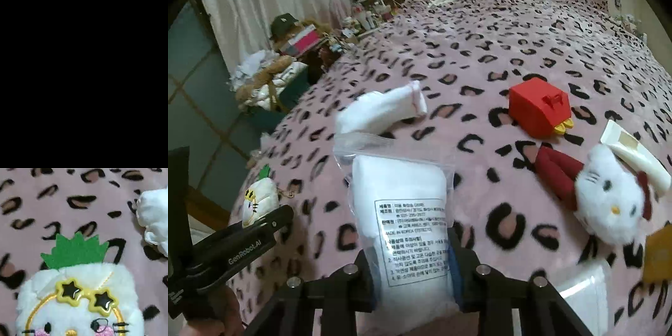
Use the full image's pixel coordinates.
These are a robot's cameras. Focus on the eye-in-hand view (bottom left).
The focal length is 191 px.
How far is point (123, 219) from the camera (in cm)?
21.1
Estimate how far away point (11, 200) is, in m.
0.238
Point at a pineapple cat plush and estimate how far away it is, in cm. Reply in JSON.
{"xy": [78, 323], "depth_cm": 8.0}
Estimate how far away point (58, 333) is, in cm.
8.0
